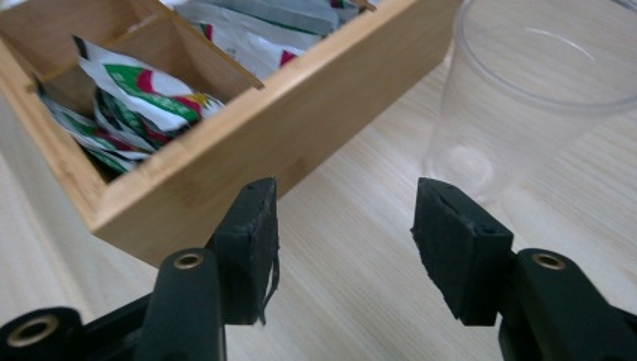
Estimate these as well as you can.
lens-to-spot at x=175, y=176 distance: 0.12 m.
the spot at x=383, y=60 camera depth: 0.17 m.
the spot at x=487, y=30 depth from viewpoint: 0.14 m.
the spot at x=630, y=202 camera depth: 0.18 m.
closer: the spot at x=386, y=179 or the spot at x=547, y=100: The spot at x=547, y=100.
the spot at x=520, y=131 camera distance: 0.12 m.
